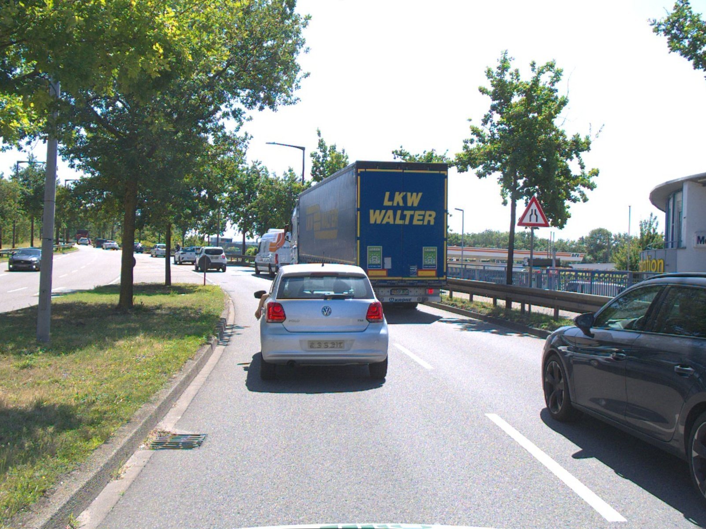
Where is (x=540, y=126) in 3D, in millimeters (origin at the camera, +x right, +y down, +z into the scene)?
(4803, -3379, 18327)

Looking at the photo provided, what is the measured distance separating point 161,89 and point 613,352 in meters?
5.27

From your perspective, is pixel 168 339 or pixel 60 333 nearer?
pixel 168 339

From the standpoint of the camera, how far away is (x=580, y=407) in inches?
265

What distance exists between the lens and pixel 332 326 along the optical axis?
8751 millimetres

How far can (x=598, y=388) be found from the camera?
621 centimetres

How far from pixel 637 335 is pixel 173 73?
17.4 feet

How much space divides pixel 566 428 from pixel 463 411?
1144 mm

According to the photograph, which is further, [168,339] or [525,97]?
[525,97]

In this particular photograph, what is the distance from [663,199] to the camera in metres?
36.9

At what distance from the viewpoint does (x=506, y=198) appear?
21.7 meters

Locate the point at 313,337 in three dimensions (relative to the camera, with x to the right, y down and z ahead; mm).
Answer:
(-478, 835, 8603)

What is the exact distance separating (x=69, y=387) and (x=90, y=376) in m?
0.67

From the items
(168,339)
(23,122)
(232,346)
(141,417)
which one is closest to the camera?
(141,417)

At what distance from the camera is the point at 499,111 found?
19850mm

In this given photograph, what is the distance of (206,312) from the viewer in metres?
16.8

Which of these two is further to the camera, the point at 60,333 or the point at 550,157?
the point at 550,157

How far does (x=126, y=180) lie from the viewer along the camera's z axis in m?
18.1

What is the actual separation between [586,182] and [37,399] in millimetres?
16506

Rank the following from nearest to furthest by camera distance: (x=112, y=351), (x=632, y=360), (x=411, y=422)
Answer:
(x=632, y=360), (x=411, y=422), (x=112, y=351)

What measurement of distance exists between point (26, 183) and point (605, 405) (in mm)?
73898

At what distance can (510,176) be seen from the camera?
61.1 ft

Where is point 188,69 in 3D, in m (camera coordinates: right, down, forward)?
(-1.81, -2.04, 7.80)
